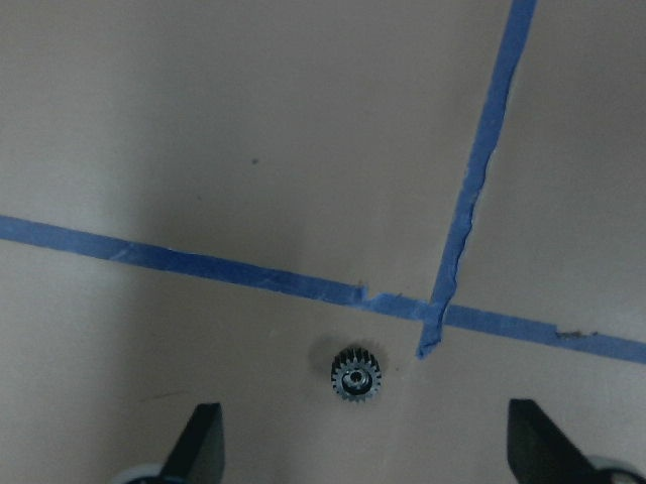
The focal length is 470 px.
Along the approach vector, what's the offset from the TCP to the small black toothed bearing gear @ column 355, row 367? 4.2cm.
